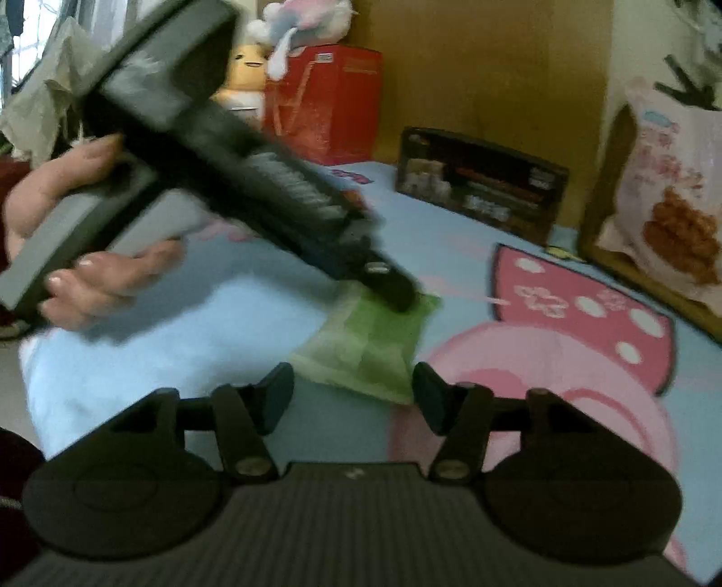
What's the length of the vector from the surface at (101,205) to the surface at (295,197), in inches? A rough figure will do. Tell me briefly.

The distance of the surface at (101,205) from the surface at (295,197) is about 4 in.

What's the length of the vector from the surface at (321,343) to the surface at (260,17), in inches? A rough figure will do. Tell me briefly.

The distance of the surface at (321,343) from the surface at (260,17) is about 32 in.

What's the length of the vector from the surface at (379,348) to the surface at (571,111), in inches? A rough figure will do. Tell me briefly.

The distance of the surface at (379,348) from the surface at (571,111) is about 17 in.

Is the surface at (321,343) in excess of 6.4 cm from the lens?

Yes

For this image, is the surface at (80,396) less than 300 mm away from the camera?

Yes

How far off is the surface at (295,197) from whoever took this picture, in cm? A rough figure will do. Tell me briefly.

The surface at (295,197) lies at roughly 10 cm from the camera.

